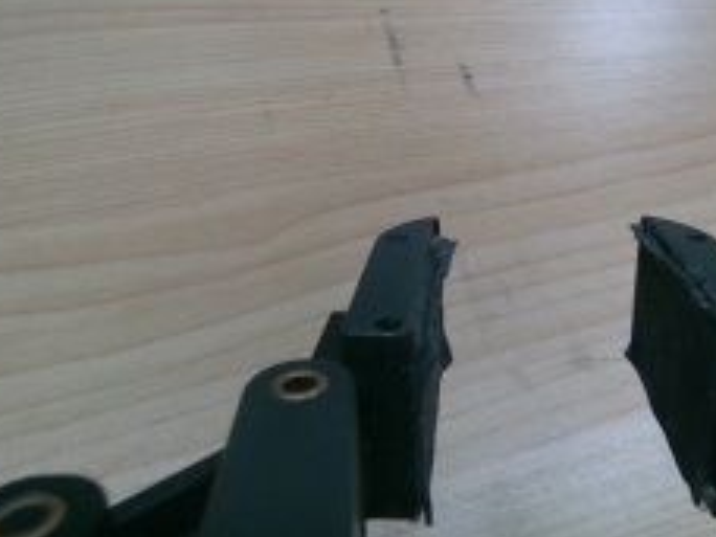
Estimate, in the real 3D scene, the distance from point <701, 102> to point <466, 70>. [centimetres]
7.9 centimeters
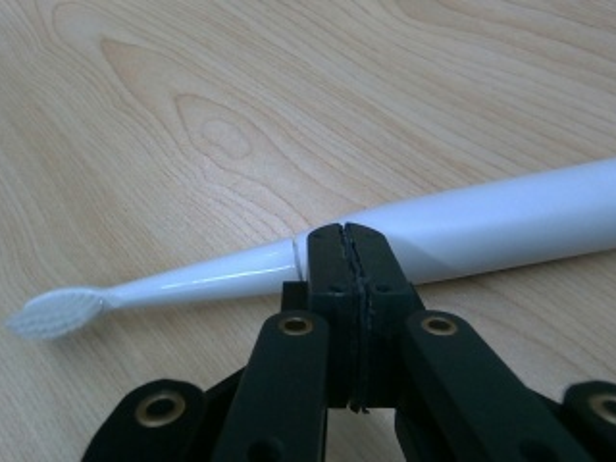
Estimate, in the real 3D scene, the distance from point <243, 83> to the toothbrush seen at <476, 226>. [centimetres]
10.8 centimeters
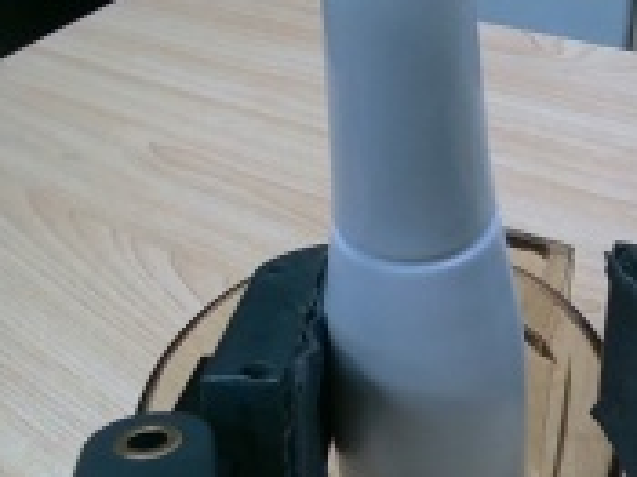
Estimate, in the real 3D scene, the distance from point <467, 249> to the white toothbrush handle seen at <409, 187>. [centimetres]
0.9 centimeters
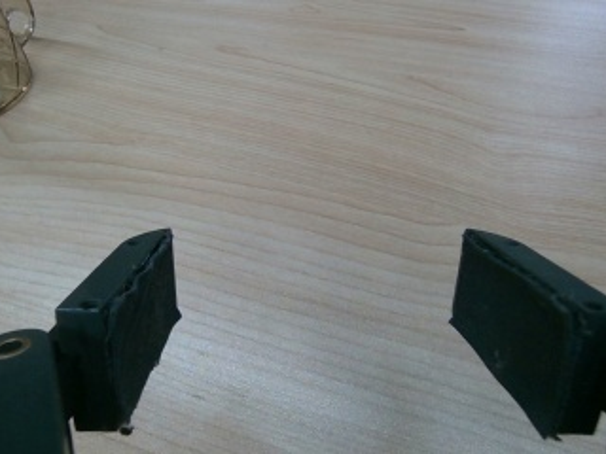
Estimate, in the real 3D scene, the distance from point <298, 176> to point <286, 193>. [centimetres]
1.1 centimeters
